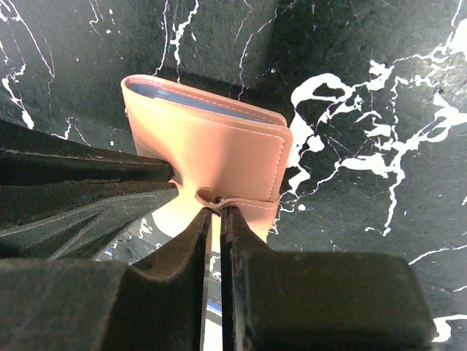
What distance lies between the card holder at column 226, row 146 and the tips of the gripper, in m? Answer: Measured from the fingertips, the card holder at column 226, row 146 is 0.043m away.
